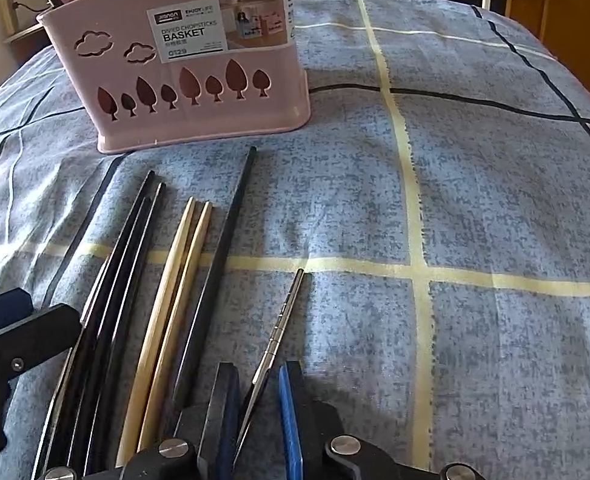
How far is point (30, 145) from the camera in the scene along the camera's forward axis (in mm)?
252

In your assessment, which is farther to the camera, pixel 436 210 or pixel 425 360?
pixel 436 210

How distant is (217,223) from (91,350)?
8.1 centimetres

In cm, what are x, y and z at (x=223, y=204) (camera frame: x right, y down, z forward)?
(-3.5, -1.7, 18.0)

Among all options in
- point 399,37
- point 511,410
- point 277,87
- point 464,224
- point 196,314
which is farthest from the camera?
point 399,37

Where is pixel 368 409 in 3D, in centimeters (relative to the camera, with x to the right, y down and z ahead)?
(2.5, 5.5, 11.3)

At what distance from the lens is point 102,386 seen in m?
0.123

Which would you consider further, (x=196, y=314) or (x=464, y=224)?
(x=464, y=224)

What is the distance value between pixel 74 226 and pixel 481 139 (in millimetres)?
241

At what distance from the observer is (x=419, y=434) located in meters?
0.106

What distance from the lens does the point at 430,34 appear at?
0.326 metres

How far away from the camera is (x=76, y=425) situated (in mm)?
112

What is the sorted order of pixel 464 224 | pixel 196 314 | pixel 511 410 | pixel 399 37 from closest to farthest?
pixel 511 410
pixel 196 314
pixel 464 224
pixel 399 37

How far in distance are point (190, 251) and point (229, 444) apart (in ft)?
0.314

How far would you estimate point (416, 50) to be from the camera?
294 millimetres

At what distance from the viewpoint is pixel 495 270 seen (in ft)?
0.469

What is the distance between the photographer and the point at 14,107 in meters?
0.325

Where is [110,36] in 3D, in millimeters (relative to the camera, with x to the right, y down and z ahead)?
(-99, -118, 169)

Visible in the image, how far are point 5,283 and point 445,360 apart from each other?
21.8 cm

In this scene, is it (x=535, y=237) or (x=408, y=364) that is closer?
(x=408, y=364)

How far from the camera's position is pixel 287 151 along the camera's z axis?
203 mm

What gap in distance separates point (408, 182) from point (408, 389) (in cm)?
10.2

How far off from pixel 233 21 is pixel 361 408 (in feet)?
0.615
